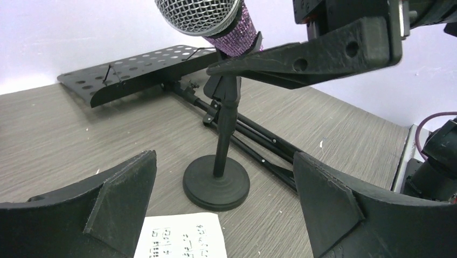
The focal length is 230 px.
In a straight line, how far is the purple-glitter microphone from the fingertips? Tell me briefly.
roughly 8.3 cm

